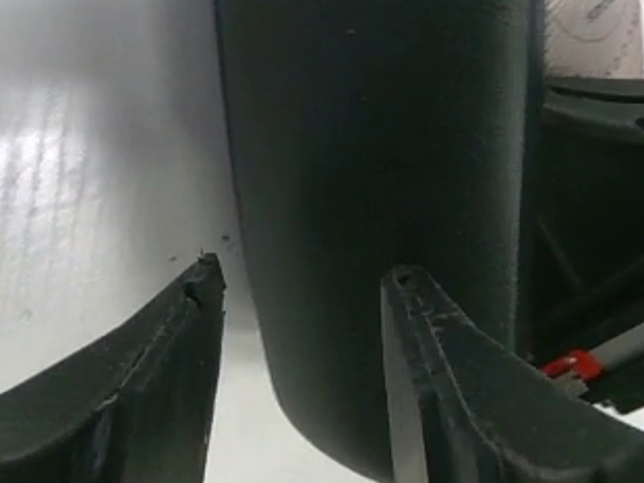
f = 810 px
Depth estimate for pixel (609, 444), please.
roughly 69 mm
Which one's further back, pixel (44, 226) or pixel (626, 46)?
pixel (626, 46)
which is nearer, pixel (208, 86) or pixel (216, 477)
pixel (208, 86)
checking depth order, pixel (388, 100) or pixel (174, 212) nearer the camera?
pixel (388, 100)
